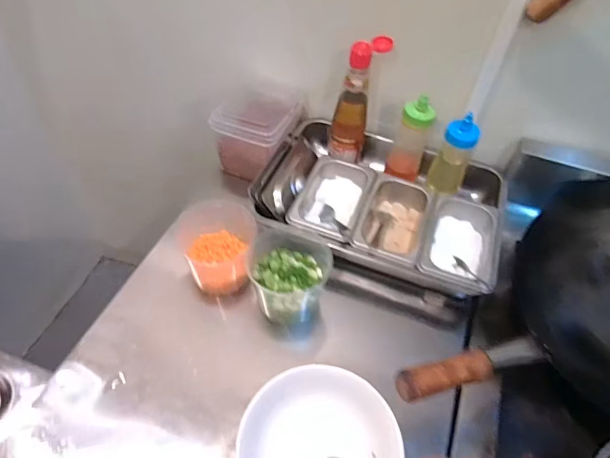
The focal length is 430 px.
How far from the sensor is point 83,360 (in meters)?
0.576

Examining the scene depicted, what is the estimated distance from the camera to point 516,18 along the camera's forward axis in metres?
0.615

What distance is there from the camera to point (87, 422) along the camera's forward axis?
53.4 centimetres

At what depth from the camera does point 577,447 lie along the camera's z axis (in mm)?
551

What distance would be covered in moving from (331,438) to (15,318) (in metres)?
1.215

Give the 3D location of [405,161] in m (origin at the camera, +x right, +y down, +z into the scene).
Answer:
(0.184, -0.122, 0.791)

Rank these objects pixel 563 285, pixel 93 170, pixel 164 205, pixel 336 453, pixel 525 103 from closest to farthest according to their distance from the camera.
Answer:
pixel 336 453, pixel 563 285, pixel 525 103, pixel 93 170, pixel 164 205

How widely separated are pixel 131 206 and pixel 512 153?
1301 millimetres

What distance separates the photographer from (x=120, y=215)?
1562 mm

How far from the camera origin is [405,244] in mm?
730

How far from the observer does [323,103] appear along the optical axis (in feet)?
2.708

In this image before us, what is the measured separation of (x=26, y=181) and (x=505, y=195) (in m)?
1.267

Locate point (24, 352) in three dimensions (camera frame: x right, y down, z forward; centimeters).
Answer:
(-86.3, 37.9, 133.4)

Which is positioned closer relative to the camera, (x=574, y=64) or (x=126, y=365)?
(x=126, y=365)

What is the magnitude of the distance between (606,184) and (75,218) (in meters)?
1.450

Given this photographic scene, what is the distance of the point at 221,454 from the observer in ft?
1.708

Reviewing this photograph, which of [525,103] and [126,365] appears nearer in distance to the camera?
[126,365]

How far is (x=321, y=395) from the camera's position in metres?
0.510

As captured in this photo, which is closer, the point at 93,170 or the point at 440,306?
the point at 440,306

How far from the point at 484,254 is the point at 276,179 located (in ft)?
1.159

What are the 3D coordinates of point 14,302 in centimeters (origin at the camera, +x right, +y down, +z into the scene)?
(-87.4, 22.0, 130.5)

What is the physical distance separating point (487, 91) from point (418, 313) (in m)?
0.376

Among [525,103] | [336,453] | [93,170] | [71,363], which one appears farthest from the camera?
[93,170]
